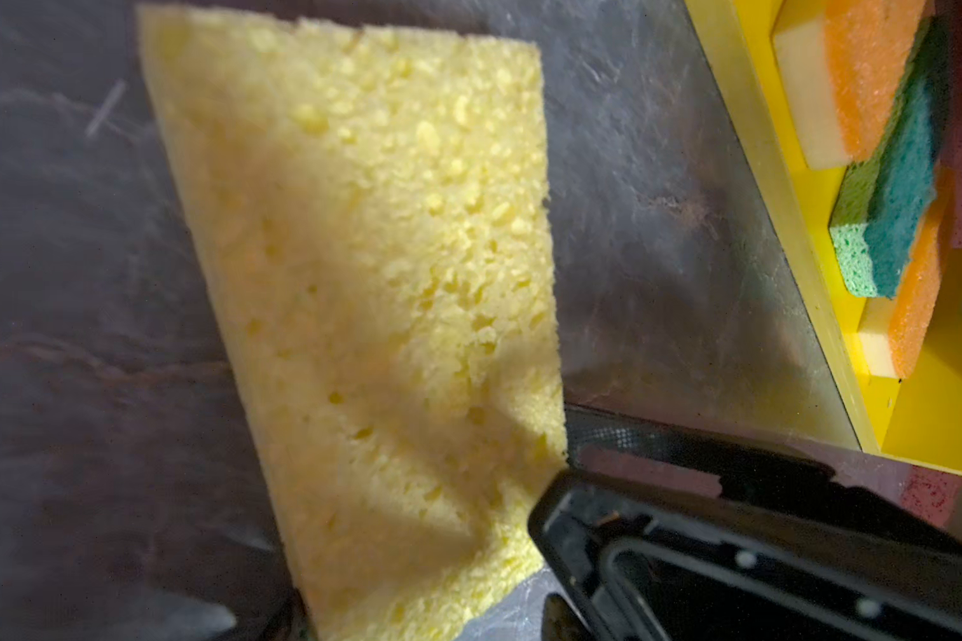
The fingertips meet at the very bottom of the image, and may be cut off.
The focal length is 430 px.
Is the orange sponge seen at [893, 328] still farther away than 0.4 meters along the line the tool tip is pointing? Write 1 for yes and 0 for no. 0
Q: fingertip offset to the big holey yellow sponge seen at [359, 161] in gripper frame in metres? 0.010 left, 0.085 up and 0.019 forward
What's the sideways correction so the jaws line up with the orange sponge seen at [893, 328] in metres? 0.304 right
